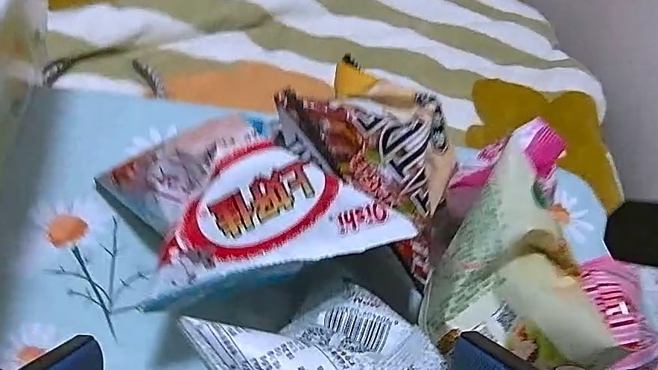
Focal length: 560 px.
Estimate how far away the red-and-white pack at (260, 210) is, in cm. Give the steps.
Real span ≈ 5.5 cm
Edge pixels: (241, 146), (280, 276)
Span in pixels = √((280 - 241)² + (276 - 146)²) = 136 px
Depth = focal length × real span / span in pixels = 560 × 5.5 / 136 = 22.6 cm
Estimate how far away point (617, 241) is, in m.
0.142
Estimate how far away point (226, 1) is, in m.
0.715
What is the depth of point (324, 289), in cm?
24.7
